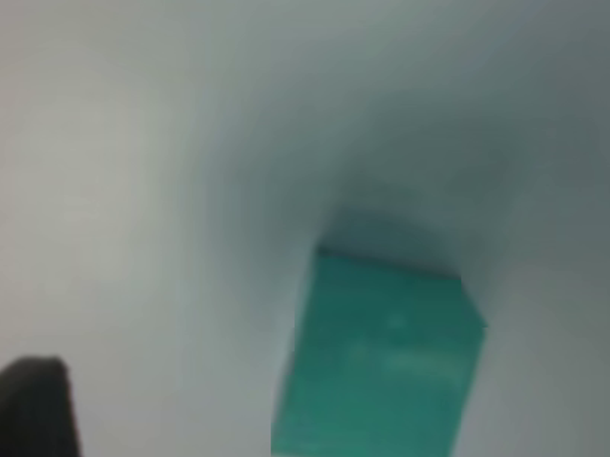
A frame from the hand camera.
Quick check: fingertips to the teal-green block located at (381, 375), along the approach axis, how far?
7.0 cm
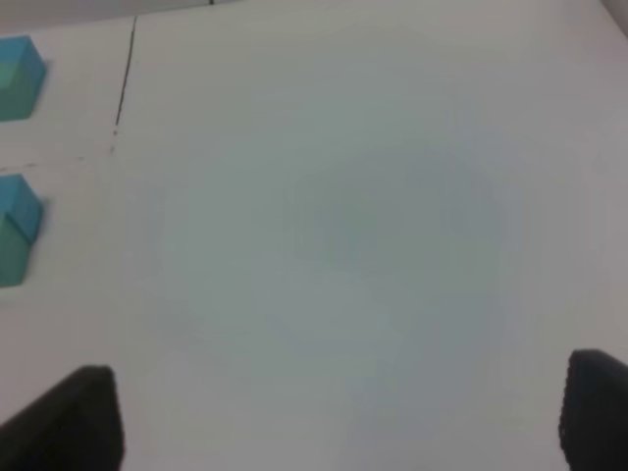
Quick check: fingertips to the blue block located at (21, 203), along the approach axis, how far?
34.3 cm
